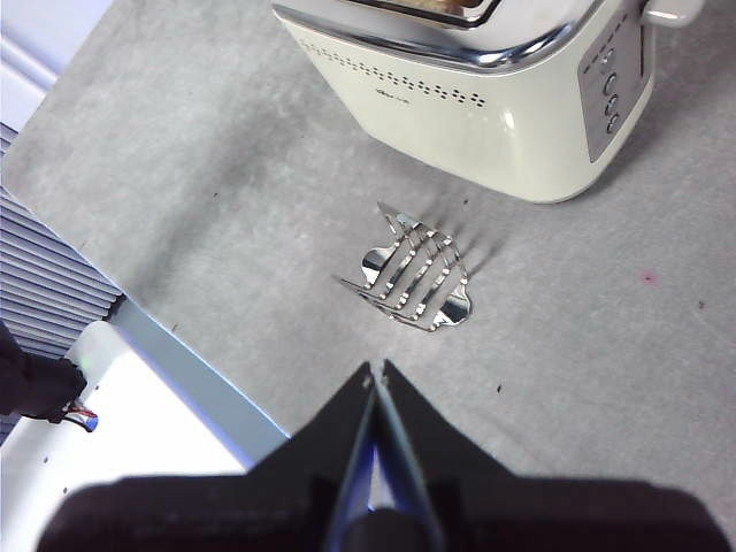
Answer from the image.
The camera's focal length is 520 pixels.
Q: Depth of the spot at (273, 470) from the viewer?
Options: 2.2 cm | 7.9 cm | 4.1 cm
A: 7.9 cm
Q: What's the z-distance of the spot at (46, 428) from the camera?
Options: 37.2 cm | 58.0 cm
A: 58.0 cm
Q: If you measured straight from the spot at (473, 323) to the spot at (206, 470) with a ruler, what would you get?
Options: 13.5 cm | 27.5 cm | 56.1 cm
A: 27.5 cm
Q: Less than 30 cm from the camera: is that where the spot at (321, 260) is?
Options: Yes | No
A: No
Q: the depth at the spot at (473, 323)?
Options: 67.2 cm | 41.3 cm
A: 41.3 cm
Q: Check whether the distance from the camera to the spot at (124, 162) is below 200 cm.
Options: No | Yes
A: Yes
Q: Estimate how far from the lens the spot at (206, 470) is.
Options: 47.0 cm | 29.0 cm
A: 47.0 cm
Q: What's the length of the vector from the spot at (124, 162) to the spot at (143, 83)?
Options: 27.0 cm | 13.0 cm
A: 13.0 cm
